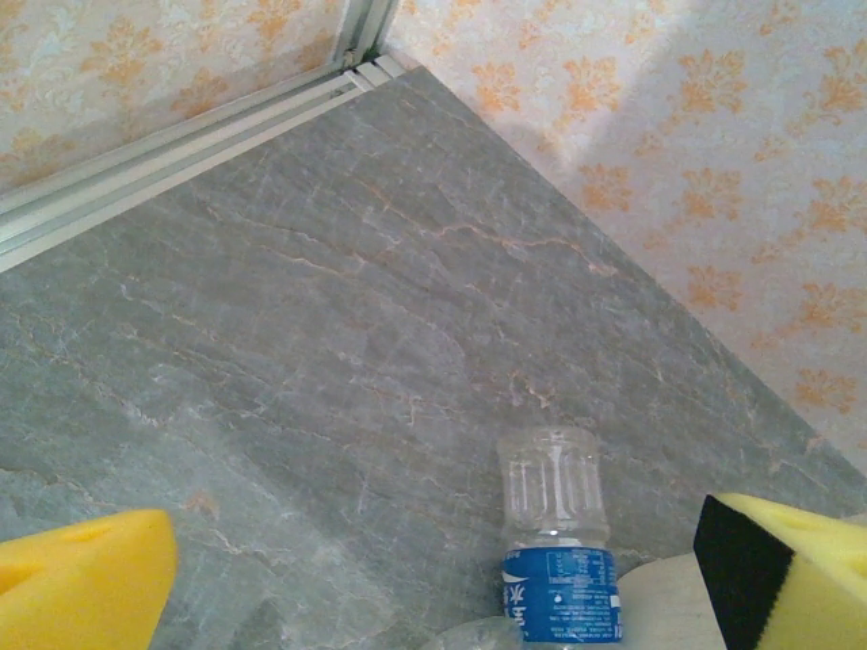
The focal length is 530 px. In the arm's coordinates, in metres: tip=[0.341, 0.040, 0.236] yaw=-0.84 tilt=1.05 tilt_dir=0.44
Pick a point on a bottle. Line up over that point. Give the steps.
Bottle: pixel (561, 596)
Going straight down, the gripper lands at: (241, 597)
Error right in the image ≈ 0.154 m
Error up in the image ≈ 0.002 m
Image right, in the arm's axes = (cos(yaw), sin(yaw)) = (cos(-0.84), sin(-0.84)) = (0.667, -0.745)
Image up, in the arm's axes = (-sin(yaw), cos(yaw)) = (0.745, 0.667)
Move = error right × image right + error up × image up = 0.154 × (0.667, -0.745) + 0.002 × (0.745, 0.667) = (0.104, -0.113) m
New position = tip + move = (0.341, 0.040) + (0.104, -0.113) = (0.445, -0.073) m
Length of the move = √(0.104² + (-0.113)²) = 0.154 m
Lined up to begin with (within 0.02 m)? 0.154 ≥ 0.02, so no
